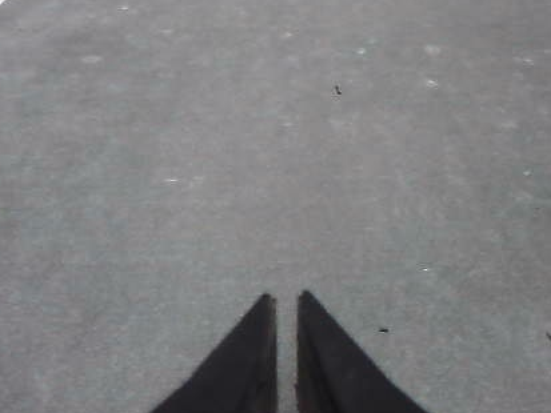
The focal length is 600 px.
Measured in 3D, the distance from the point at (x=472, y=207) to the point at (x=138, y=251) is 7 inches.
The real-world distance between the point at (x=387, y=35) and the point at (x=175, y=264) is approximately 14 inches.
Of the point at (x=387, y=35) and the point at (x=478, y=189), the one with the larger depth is the point at (x=387, y=35).
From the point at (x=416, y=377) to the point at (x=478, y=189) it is 6 inches.
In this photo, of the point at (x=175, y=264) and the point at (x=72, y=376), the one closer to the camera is the point at (x=72, y=376).
